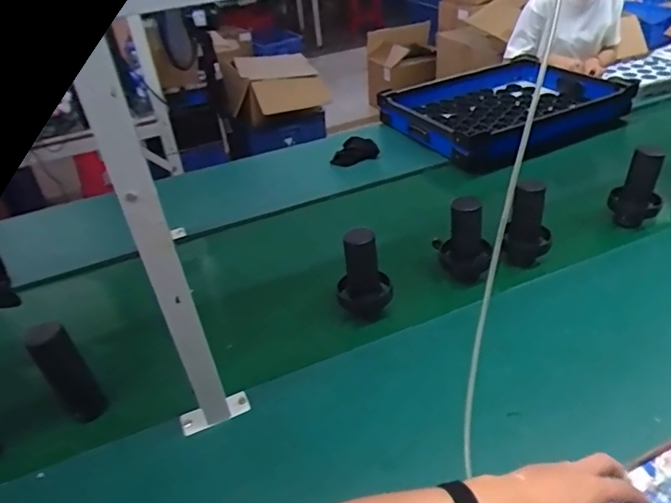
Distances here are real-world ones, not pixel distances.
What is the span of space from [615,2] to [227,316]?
1867 millimetres

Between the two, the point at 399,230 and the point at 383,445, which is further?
the point at 399,230

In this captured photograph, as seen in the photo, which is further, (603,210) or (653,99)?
(653,99)

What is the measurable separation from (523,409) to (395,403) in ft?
0.611

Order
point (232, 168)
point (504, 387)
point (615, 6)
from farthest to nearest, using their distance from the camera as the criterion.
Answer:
point (615, 6) > point (232, 168) > point (504, 387)

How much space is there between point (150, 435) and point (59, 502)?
5.92 inches

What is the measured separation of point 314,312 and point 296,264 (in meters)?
0.389

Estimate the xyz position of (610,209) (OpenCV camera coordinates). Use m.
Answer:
(0.624, -0.095, 1.170)

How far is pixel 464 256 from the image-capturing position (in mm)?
987

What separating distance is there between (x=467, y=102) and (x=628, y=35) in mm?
1244

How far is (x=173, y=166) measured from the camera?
2.297 m

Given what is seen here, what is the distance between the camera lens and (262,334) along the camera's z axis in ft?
3.435

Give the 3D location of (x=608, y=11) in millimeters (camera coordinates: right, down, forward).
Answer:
(1020, -899, 1930)

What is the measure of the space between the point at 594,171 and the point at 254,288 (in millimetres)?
1147

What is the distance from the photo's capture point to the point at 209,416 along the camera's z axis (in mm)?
760

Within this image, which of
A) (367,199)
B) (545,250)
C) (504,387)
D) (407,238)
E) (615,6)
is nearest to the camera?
(504,387)

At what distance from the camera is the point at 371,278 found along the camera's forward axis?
92.5 cm

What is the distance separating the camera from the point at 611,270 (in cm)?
97.2

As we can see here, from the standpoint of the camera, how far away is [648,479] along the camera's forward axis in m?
0.662

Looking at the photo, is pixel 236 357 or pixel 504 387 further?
pixel 236 357

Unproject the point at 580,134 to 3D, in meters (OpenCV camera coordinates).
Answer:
(0.715, -0.342, 1.504)

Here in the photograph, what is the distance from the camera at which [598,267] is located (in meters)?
0.976

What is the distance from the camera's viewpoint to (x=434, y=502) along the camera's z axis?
17.77 inches
